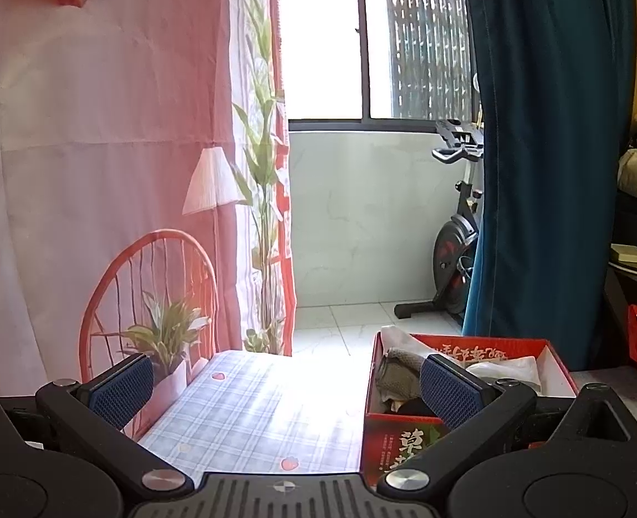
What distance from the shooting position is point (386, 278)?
96.92 inches

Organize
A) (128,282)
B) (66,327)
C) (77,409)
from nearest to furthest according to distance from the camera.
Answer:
(77,409) → (66,327) → (128,282)

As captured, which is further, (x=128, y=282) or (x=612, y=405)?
(x=128, y=282)

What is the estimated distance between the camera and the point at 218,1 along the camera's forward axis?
0.728 m

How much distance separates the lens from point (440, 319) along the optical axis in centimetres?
220.2

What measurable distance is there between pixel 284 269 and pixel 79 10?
0.975m

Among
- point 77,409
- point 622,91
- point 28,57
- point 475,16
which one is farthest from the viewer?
point 622,91

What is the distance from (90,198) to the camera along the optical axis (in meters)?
0.469

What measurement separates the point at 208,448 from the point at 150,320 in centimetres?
22.2

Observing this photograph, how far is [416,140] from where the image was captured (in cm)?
229.7

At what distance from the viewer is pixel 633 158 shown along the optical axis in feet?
2.327

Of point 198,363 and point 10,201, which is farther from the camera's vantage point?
point 198,363

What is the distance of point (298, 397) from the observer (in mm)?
714

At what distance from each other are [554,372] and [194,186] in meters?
0.694

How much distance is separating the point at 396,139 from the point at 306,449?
79.44 inches

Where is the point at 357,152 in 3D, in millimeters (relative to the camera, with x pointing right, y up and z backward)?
(222, 597, -2270)

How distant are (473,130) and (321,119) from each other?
838 millimetres

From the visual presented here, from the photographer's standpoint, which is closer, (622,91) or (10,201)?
(10,201)

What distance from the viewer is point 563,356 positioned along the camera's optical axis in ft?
2.484

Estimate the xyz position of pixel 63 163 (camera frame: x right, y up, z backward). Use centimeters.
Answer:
(-29.9, 11.4, -41.4)

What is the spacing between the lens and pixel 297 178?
88.82 inches

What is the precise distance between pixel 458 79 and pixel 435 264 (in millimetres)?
1194

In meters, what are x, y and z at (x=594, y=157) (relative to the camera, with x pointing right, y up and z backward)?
(0.499, 0.179, -0.609)
